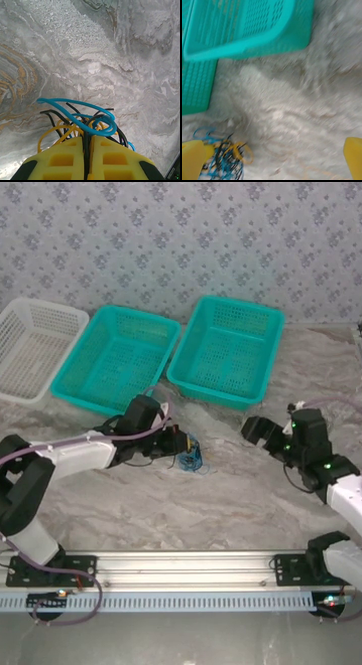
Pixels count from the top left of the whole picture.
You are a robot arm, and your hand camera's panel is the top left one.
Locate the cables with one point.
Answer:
[72, 119]

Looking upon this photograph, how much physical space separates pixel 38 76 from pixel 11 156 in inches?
2.89

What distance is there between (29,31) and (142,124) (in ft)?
0.80

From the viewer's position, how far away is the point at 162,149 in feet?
1.13

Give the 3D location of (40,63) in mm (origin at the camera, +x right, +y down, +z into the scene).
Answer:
(-48, -26, 140)

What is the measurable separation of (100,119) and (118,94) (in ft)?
0.44

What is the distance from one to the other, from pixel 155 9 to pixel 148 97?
0.19m

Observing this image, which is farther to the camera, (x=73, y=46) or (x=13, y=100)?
(x=73, y=46)

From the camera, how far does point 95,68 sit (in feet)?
0.63

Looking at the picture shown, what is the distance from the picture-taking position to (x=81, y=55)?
0.18 metres

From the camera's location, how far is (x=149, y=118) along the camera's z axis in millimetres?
301

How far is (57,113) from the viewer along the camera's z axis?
132mm

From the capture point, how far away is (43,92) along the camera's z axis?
142 mm

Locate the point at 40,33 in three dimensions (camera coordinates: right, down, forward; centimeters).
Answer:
(-4.8, -5.4, 13.9)

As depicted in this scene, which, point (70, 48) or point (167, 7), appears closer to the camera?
point (70, 48)

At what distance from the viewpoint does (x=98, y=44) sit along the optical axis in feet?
0.64

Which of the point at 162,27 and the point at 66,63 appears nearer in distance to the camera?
the point at 66,63

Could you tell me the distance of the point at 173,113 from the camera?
0.40 meters
